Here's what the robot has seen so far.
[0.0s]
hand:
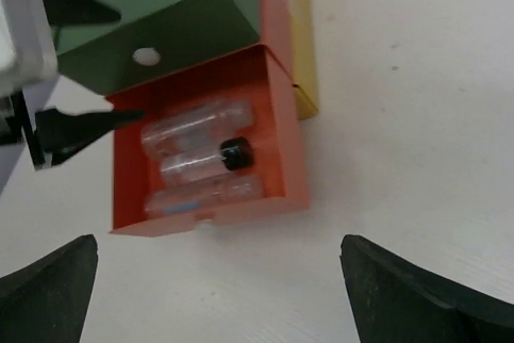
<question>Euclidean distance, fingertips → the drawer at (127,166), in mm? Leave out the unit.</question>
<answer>309</answer>
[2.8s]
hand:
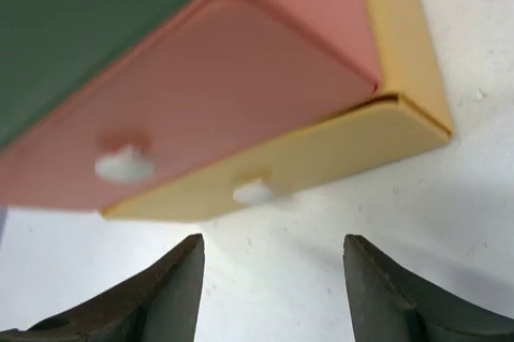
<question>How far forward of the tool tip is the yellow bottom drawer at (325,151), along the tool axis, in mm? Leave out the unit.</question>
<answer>49</answer>
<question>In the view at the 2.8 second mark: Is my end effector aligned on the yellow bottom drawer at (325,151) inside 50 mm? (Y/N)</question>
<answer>Y</answer>
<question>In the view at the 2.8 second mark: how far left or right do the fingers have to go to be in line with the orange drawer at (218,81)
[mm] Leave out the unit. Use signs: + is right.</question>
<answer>-15</answer>
